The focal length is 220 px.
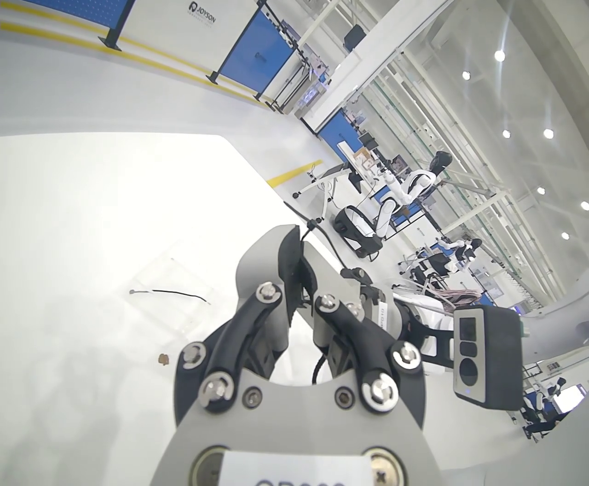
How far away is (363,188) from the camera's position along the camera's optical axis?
2749 millimetres

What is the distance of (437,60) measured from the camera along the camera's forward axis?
157.75 inches

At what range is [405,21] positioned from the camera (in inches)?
123.84

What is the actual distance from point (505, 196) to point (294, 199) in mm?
5050

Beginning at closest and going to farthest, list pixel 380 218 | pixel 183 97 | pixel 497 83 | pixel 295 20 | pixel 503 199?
pixel 183 97, pixel 380 218, pixel 497 83, pixel 295 20, pixel 503 199

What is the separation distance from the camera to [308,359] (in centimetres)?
41.4

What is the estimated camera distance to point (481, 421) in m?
2.325

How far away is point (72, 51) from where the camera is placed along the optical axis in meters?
1.290

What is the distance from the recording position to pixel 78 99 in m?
1.154

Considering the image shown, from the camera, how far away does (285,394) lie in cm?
6.1

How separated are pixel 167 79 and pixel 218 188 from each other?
2343mm

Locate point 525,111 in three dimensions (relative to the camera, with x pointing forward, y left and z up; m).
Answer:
(3.472, -3.971, 2.325)

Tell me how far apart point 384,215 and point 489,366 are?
264.4 cm

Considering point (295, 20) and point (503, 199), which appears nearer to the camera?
point (295, 20)

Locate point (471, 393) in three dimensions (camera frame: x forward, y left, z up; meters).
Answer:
(0.141, -0.118, -0.104)

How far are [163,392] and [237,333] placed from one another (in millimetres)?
249

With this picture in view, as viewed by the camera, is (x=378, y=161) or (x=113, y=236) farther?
(x=378, y=161)

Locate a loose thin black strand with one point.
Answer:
[169, 292]
